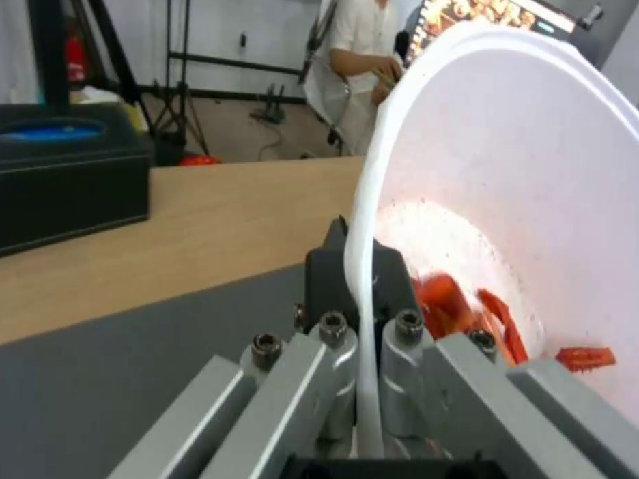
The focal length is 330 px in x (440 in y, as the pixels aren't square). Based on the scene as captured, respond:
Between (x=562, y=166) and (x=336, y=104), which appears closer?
(x=562, y=166)

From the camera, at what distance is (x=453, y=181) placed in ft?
0.709

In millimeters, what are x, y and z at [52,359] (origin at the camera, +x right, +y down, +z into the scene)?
(-284, 96, 347)

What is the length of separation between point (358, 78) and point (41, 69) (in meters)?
1.640

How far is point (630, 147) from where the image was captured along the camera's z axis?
0.587ft

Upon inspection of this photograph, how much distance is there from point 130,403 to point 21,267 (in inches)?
8.22

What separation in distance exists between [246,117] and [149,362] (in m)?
2.755

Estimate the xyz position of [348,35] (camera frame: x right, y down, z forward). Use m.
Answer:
(0.170, -0.894, 1.941)

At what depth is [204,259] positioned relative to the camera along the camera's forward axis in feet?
1.668

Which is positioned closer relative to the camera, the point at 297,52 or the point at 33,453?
the point at 33,453

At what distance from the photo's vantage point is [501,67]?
0.179 metres

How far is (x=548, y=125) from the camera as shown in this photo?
0.192 meters

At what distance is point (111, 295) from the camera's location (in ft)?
1.373

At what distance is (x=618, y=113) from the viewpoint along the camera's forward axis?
0.177m

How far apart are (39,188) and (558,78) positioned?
1.698ft

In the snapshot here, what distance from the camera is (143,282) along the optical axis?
1.463 ft

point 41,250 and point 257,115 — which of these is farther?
point 257,115

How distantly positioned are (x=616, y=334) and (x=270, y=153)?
257.8cm

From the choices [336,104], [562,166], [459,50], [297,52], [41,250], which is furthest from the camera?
[297,52]

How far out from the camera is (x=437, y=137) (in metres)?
0.197

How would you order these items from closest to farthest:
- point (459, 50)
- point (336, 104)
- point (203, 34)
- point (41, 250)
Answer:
1. point (459, 50)
2. point (41, 250)
3. point (336, 104)
4. point (203, 34)

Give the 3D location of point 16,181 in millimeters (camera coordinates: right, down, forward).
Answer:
(-351, -50, 378)

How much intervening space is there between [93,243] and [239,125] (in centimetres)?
247.2
